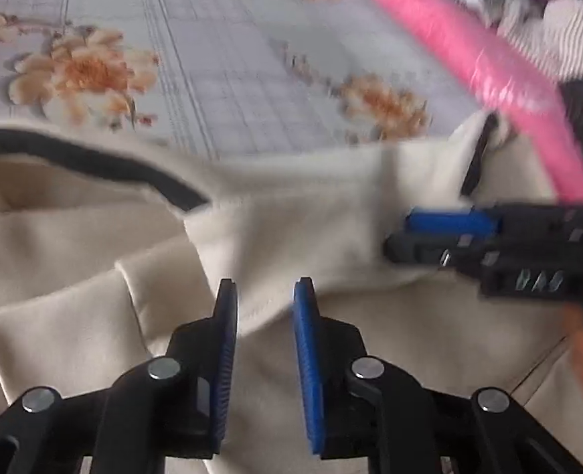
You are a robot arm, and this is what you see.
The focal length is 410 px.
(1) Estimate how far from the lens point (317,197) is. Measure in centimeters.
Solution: 21.1 centimeters.
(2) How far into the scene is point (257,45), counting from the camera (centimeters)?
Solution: 36.7 centimeters.
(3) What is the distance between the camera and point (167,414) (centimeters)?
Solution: 7.3 centimeters.
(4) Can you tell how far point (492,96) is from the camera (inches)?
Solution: 18.5 inches.
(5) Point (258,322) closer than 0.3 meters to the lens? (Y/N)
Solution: Y.
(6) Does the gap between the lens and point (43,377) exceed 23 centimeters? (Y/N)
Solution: N.
